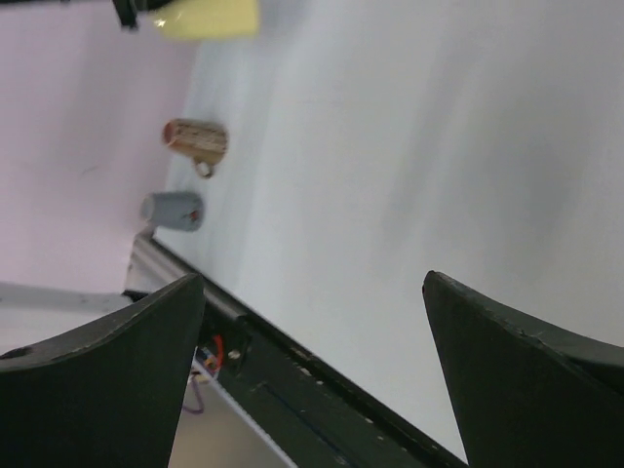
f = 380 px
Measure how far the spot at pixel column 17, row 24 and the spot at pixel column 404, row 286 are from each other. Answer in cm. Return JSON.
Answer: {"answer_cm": 67.0}
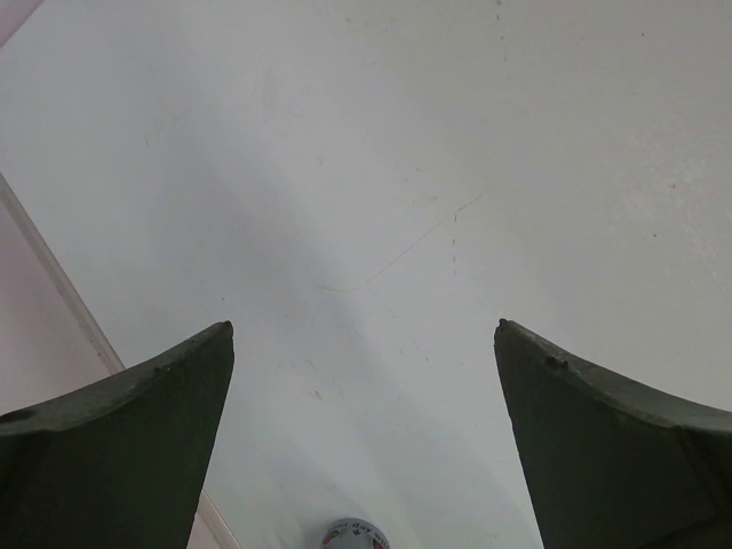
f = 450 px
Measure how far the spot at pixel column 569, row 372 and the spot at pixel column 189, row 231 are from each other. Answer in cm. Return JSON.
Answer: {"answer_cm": 40.0}
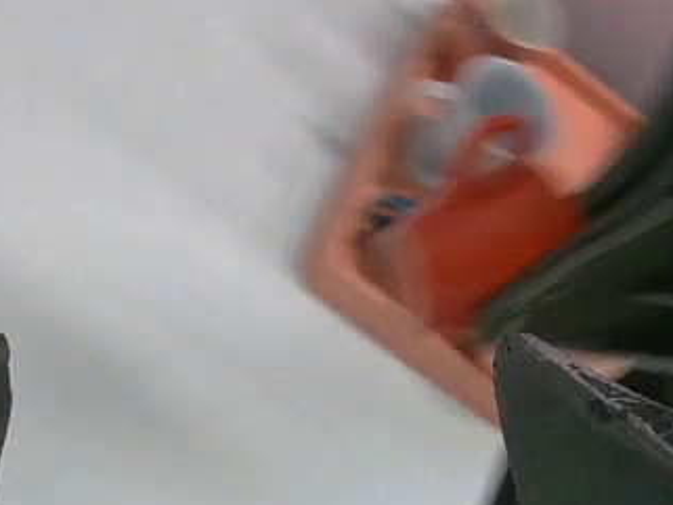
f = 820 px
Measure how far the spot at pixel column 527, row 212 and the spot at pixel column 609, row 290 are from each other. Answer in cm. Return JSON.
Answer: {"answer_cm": 3.6}
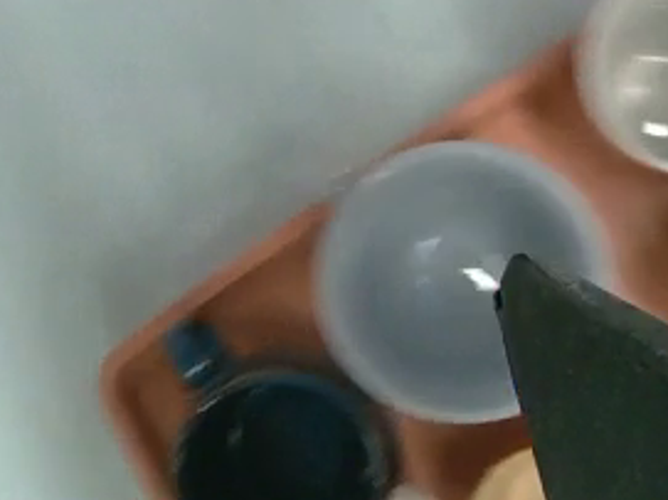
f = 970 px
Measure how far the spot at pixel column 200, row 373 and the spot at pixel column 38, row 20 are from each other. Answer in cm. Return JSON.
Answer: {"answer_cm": 19.5}
